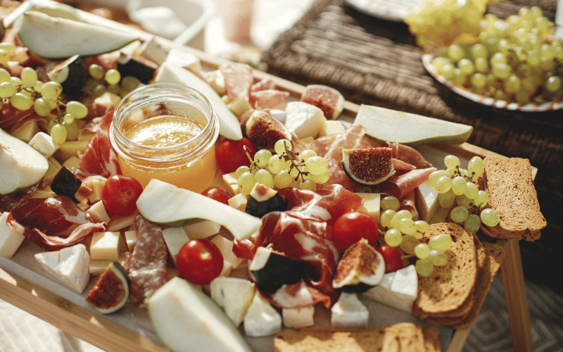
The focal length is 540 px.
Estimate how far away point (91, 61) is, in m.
0.476
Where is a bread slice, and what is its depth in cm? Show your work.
Position in the image: (449, 274)
Edges: (435, 314), (464, 229)
Size in pixels = √((464 − 435)² + (314 − 229)²) = 90 px
True size ≈ 5.7 cm
Distance from the camera = focal length × true size ÷ size in pixels = 540 × 5.7 ÷ 90 = 34.2 cm
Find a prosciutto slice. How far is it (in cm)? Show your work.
Position in the image: (53, 222)
Edges: (8, 215), (105, 230)
Size in pixels = √((105 − 8)² + (230 − 215)²) = 98 px
True size ≈ 6.8 cm
Distance from the camera = focal length × true size ÷ size in pixels = 540 × 6.8 ÷ 98 = 37.5 cm
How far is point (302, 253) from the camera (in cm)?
35.5
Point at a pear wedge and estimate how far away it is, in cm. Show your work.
Position in the image: (410, 127)
Edges: (355, 119), (468, 136)
Size in pixels = √((468 − 355)² + (136 − 119)²) = 114 px
True size ≈ 9.1 cm
Distance from the camera = focal length × true size ÷ size in pixels = 540 × 9.1 ÷ 114 = 43.1 cm
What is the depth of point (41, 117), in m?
0.443
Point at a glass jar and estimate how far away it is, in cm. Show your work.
Position in the image: (166, 136)
Edges: (121, 101), (215, 172)
Size in pixels = √((215 − 121)² + (172 − 101)²) = 118 px
True size ≈ 8.7 cm
Distance from the camera = focal length × true size ÷ size in pixels = 540 × 8.7 ÷ 118 = 39.8 cm
